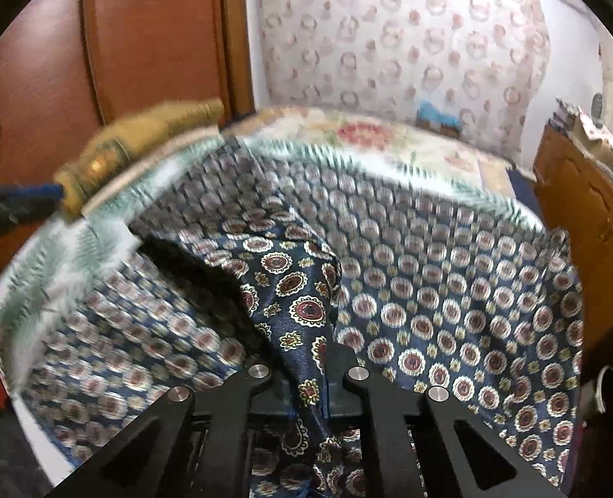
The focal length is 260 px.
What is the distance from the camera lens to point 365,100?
174.6 cm

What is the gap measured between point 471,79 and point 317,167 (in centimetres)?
188.0

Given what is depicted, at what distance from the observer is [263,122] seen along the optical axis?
1.155 meters

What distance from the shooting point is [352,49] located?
1492mm

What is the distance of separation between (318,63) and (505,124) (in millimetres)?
1512

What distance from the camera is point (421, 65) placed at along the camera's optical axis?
137.8cm

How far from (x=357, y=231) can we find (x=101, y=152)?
0.374 metres

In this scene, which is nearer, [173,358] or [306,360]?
[306,360]

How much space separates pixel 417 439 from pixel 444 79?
206.6cm

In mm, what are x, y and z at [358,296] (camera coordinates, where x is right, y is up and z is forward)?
(34, -31, 164)

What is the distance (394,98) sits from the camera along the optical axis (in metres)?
1.645

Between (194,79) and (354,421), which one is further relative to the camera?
(194,79)

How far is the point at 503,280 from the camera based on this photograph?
14.9 cm

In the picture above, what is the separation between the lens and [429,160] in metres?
0.932

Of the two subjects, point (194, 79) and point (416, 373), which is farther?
point (194, 79)

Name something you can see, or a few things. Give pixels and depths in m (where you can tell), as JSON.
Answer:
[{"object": "bed", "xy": [439, 303], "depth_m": 0.154}, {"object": "wooden door", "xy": [144, 50]}]

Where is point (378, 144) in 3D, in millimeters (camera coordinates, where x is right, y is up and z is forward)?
(306, 449, 1019)

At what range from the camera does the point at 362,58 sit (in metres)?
1.518
